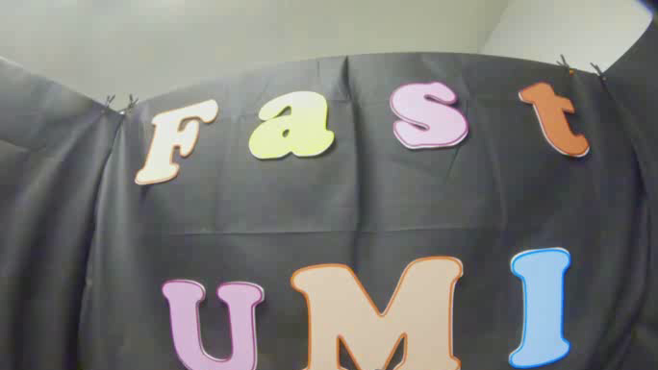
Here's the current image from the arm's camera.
Q: distance between the spot at pixel <317, 124> and the spot at pixel <288, 79> in centimetres? Digits only.
24.9
What's farther from the viewpoint: the spot at pixel <565, 263> or the spot at pixel <317, 124>?
spot at pixel <317, 124>
How far from the camera would you say the spot at pixel <117, 173> is in centimetres? Digits only.
94.3
In terms of distance from the camera, by what margin does the spot at pixel <288, 79> exceed the spot at pixel <392, 276> in centimetres? Digits only.
32.3
What is the distance between the spot at pixel <117, 173> and the spot at pixel <424, 126>, measured point to point in centimetres? Digits only.
99.8
Farther one, the spot at pixel <424, 126> or the spot at pixel <434, 221>?
spot at pixel <424, 126>
